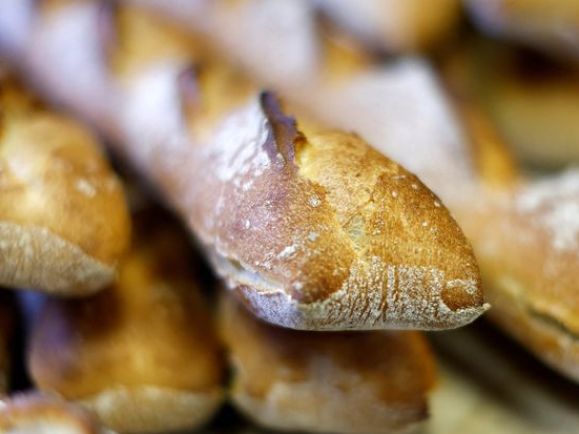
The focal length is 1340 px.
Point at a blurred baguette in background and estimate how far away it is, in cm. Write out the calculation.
Position in the image: (136, 341)
Edge pixels: (106, 425), (173, 223)
Apparent size = sqrt((173 - 106)^2 + (425 - 223)^2) = 213 px
True size ≈ 6.5 cm
Distance from the camera = focal length * true size / apparent size = 1340 * 6.5 / 213 = 40.9 cm
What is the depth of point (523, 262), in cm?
41.5
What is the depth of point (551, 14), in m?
0.480
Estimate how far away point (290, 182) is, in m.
0.368
